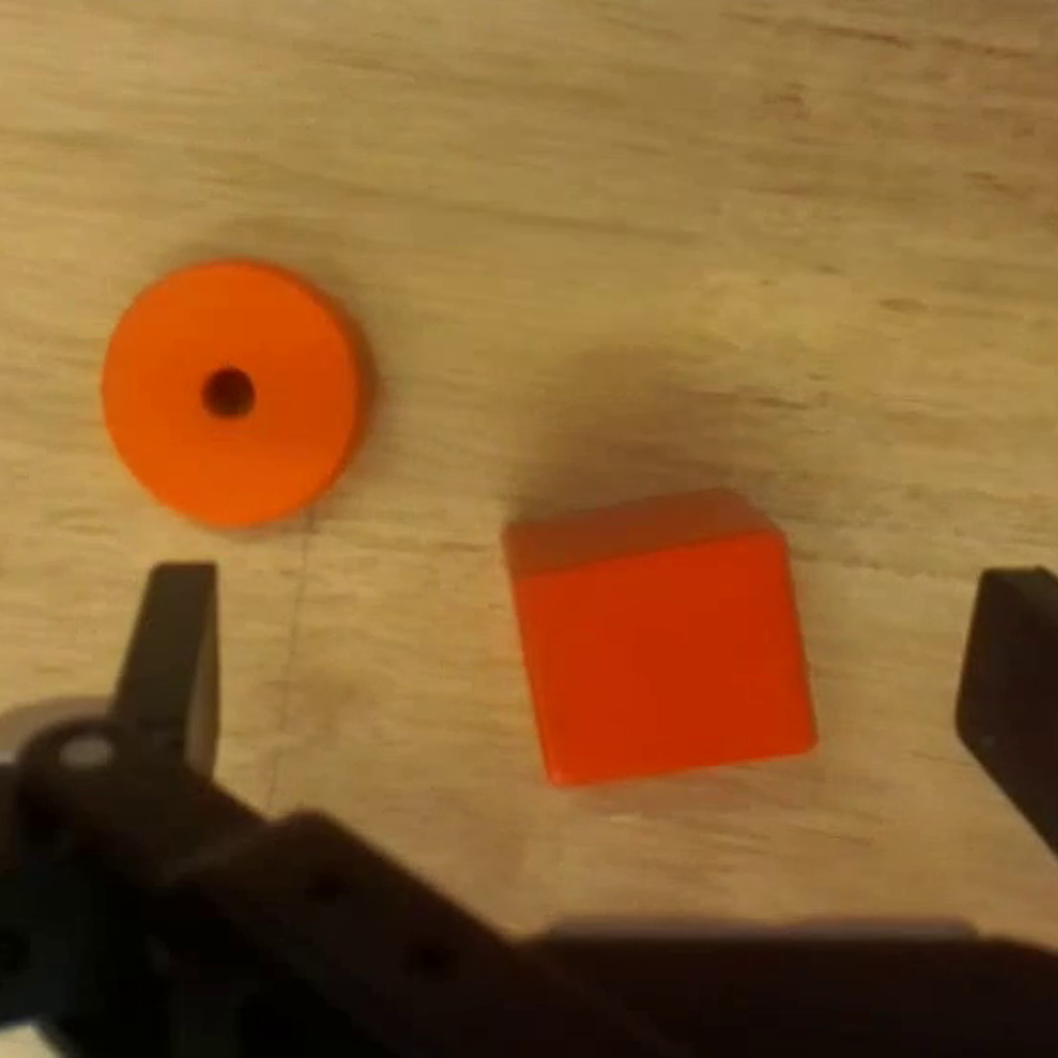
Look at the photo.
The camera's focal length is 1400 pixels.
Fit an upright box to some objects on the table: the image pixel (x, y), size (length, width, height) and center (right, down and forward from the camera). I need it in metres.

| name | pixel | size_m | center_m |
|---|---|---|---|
| red cube | [661, 634] | [0.032, 0.030, 0.034] | [0.015, 0.012, 0.190] |

